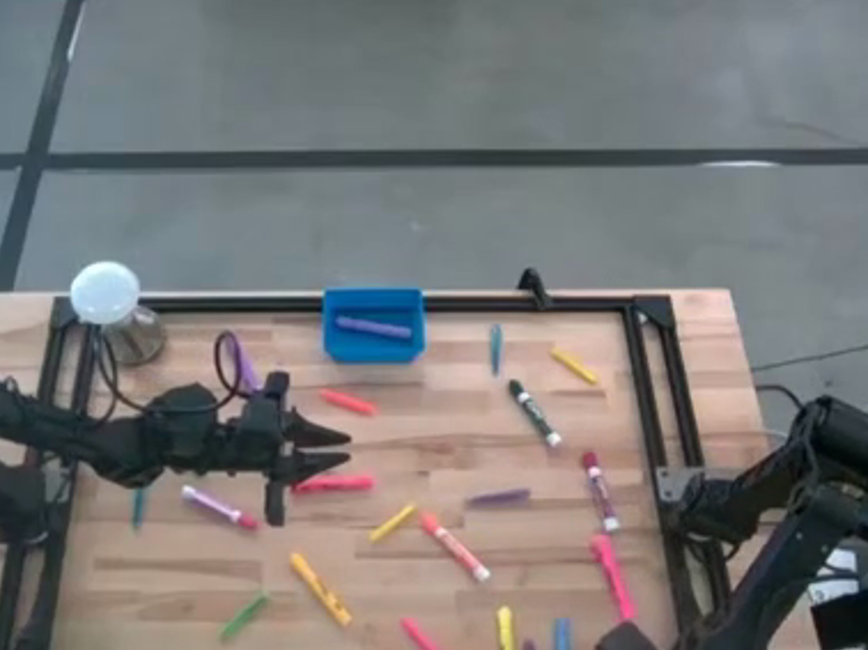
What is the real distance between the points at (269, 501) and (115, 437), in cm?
18.7
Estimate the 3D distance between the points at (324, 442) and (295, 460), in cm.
6.6
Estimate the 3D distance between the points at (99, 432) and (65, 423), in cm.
4.4
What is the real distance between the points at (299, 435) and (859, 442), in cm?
56.6
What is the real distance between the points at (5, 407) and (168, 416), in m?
0.158
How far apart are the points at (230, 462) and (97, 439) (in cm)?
15.0
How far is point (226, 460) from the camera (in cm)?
84.9
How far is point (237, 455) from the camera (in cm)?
84.7
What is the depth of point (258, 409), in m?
0.805
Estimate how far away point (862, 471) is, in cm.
66.5
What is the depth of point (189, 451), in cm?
81.3
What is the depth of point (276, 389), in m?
0.884
